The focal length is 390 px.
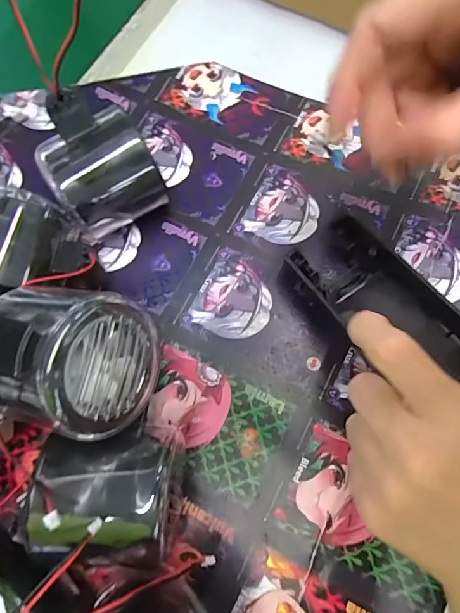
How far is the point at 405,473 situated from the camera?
0.482 feet

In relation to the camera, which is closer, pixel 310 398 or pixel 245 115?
pixel 310 398

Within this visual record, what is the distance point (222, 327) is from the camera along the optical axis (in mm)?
227

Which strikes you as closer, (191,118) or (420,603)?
(420,603)

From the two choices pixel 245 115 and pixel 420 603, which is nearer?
pixel 420 603

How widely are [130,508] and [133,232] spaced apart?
15.7cm

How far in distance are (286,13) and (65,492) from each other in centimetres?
34.4

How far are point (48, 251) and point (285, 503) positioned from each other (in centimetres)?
17.8

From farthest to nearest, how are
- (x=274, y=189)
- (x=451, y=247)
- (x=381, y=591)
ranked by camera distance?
1. (x=274, y=189)
2. (x=451, y=247)
3. (x=381, y=591)

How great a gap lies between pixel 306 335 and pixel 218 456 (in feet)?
0.266

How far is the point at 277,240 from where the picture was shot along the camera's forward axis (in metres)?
0.242

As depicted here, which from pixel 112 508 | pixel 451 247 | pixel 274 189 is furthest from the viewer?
pixel 274 189

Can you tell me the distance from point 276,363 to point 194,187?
126 mm

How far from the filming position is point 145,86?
0.904 ft

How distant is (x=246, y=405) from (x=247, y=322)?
1.84 inches

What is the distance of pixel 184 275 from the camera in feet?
0.784

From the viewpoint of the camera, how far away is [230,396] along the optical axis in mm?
213

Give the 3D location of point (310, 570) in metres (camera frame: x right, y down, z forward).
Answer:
(0.038, 0.124, 0.185)

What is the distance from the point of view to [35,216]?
204 mm

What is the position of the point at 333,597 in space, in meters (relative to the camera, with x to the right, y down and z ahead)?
(0.048, 0.135, 0.182)

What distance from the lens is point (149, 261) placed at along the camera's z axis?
0.243 metres

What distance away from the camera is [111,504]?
16.2 centimetres

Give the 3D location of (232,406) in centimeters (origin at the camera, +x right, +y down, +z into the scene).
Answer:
(0.1, 5.3, 21.1)
